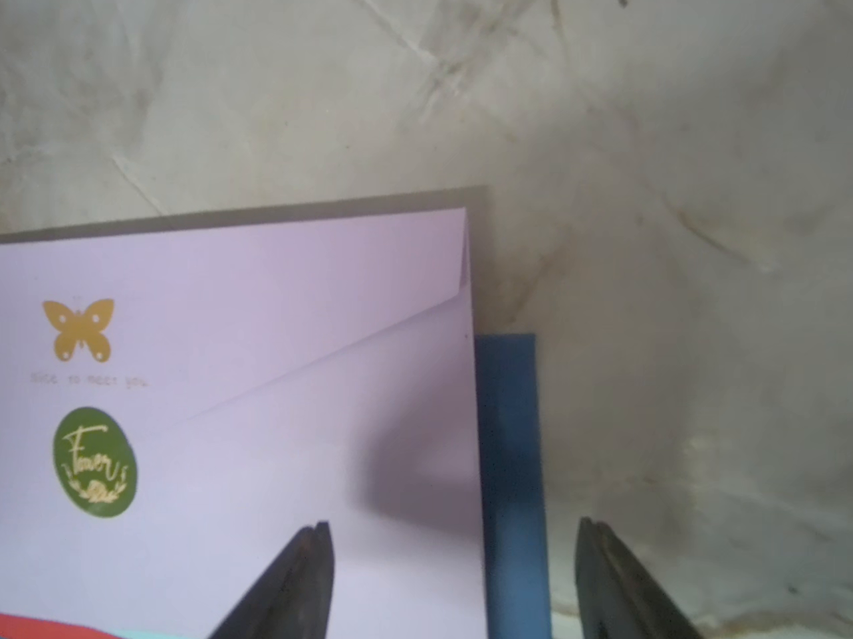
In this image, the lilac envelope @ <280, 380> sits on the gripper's left.
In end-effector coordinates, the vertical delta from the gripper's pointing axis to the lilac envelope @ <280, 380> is 0.02 m up.
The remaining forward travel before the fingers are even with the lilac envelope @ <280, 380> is 0.03 m.
